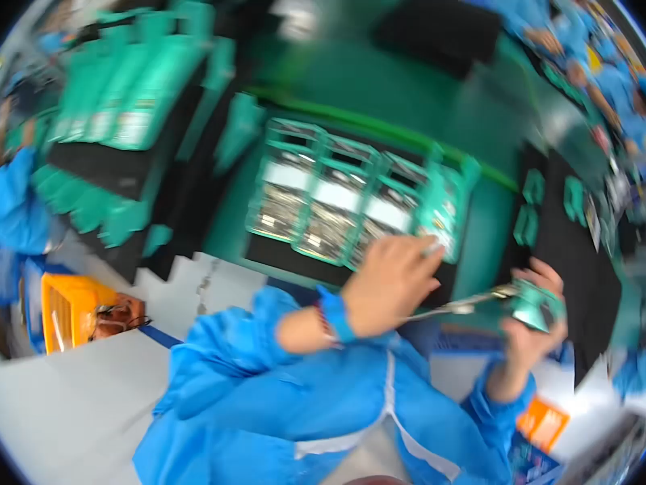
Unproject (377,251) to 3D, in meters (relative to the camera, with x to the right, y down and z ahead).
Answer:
(0.069, 0.012, 0.308)

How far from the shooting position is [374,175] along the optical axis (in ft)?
1.104

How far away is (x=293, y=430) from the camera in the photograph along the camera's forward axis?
173 millimetres

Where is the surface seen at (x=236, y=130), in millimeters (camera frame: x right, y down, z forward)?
(-122, -156, 308)

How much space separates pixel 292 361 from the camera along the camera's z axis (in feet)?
0.946

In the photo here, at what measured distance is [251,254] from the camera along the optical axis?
0.380m

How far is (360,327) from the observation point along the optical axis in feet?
0.914

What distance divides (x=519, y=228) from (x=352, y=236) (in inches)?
12.78

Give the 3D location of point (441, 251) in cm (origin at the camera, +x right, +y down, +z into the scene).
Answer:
(15.7, 1.2, 30.4)

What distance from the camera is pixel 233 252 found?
1.296 ft

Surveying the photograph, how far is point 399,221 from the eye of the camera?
0.364 m

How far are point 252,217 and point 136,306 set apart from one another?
113.9 centimetres

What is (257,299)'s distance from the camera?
33.6cm

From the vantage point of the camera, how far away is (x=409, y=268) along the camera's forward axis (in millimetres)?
280
